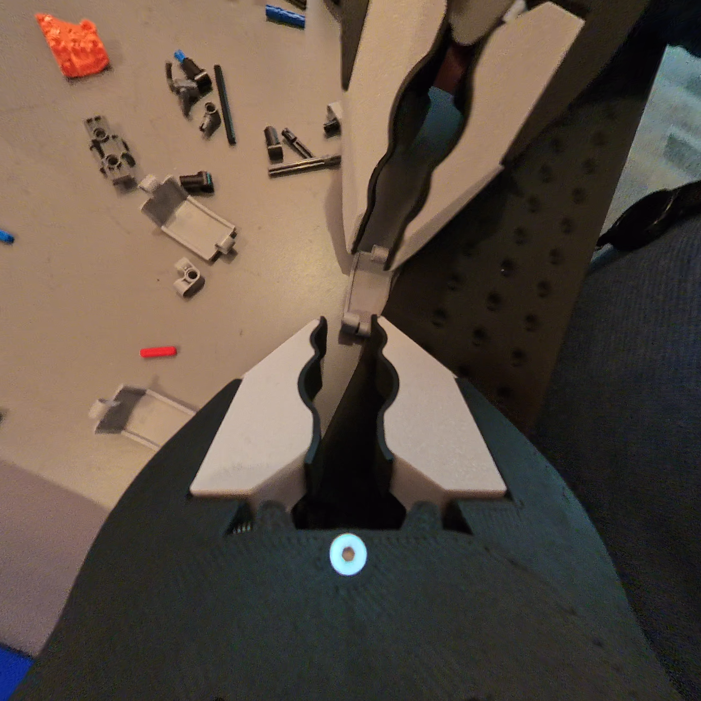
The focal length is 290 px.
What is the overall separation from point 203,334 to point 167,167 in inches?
3.81

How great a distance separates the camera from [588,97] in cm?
18.0

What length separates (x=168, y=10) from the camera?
0.174m

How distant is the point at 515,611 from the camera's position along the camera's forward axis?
43 millimetres

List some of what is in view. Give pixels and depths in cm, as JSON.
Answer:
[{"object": "crumpled orange scrap", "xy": [74, 43], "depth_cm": 15.3}, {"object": "black studded plate", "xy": [531, 265], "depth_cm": 16.2}, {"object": "small grey connector", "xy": [188, 281], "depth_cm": 15.4}, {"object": "long black axle", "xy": [224, 104], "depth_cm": 16.7}, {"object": "red pin", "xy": [158, 351], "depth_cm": 14.8}]

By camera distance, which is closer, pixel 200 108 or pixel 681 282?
pixel 681 282

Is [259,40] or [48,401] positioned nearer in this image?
[48,401]

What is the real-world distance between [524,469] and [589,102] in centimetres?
23.6

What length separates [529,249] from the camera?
0.163 metres

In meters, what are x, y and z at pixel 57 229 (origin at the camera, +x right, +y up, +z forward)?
(-0.152, 0.063, 0.153)

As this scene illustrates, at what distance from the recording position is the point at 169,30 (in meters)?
0.172

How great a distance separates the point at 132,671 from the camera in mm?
38

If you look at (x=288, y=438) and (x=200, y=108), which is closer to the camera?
(x=288, y=438)

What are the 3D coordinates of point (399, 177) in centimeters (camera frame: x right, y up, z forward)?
(3.0, 10.6, 18.1)

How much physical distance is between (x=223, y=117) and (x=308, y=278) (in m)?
0.104

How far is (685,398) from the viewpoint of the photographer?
11.6 cm

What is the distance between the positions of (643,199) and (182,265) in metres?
0.254

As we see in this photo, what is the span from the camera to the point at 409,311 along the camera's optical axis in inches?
6.03
